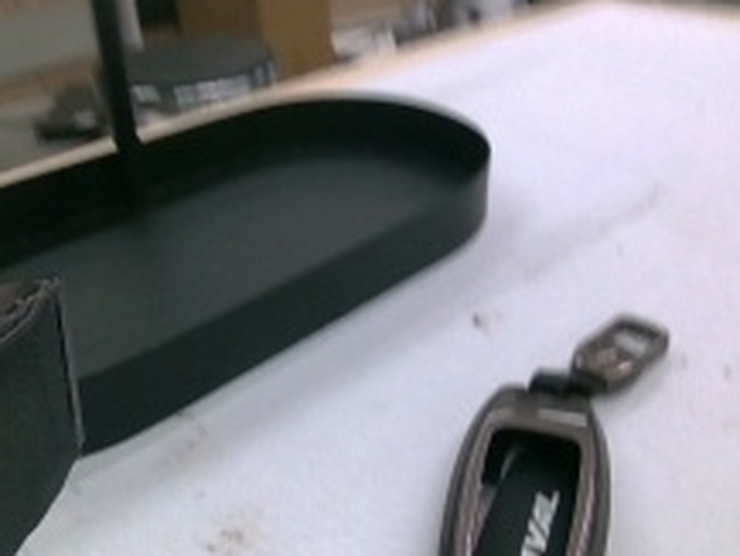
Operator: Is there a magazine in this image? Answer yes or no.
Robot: No.
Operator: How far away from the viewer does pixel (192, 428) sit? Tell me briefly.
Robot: Relative to the camera, pixel (192, 428) sits at a depth of 23.9 centimetres.
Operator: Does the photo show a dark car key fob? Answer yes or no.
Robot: Yes.
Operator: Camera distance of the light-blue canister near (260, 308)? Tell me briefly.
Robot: I don't see a light-blue canister.
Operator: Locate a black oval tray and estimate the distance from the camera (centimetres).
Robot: (179, 267), 32.8 centimetres
